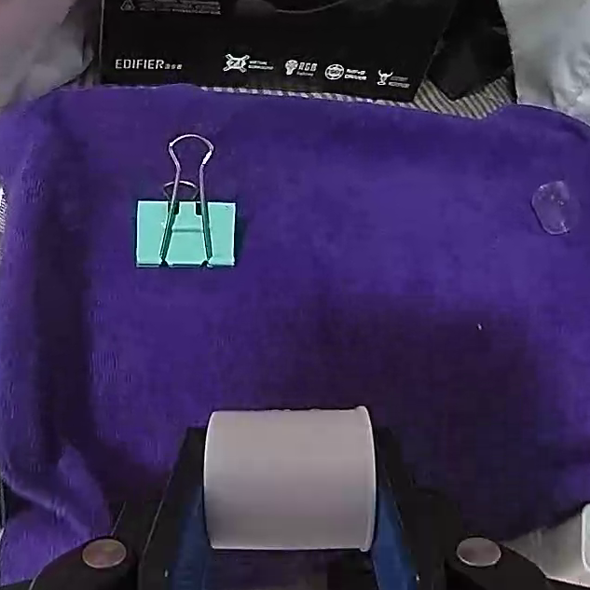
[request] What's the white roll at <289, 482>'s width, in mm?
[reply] 31 mm
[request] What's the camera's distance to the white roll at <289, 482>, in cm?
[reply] Estimated at 9.8 cm.
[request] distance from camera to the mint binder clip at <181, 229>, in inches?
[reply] The mint binder clip at <181, 229> sits about 9.1 in away.
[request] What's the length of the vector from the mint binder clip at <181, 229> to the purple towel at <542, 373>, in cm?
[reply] 17.4 cm
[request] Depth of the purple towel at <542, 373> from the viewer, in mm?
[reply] The purple towel at <542, 373> sits about 245 mm away.
